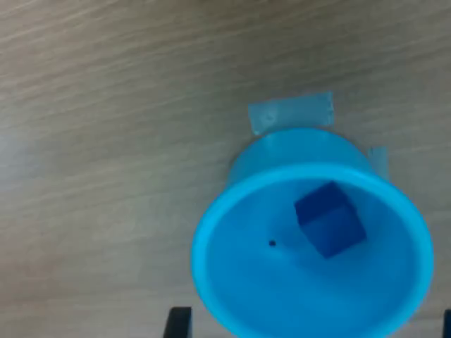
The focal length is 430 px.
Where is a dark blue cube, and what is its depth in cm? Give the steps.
Pixel: (330, 219)
Opposite edges: (312, 192), (345, 248)
Apparent size = √((345 - 312)² + (248 - 192)²) = 65 px
True size ≈ 3.5 cm
Depth = focal length × true size / apparent size = 430 × 3.5 / 65 = 23.2 cm
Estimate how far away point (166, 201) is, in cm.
26.1
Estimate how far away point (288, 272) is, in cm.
25.1
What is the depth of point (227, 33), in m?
0.216
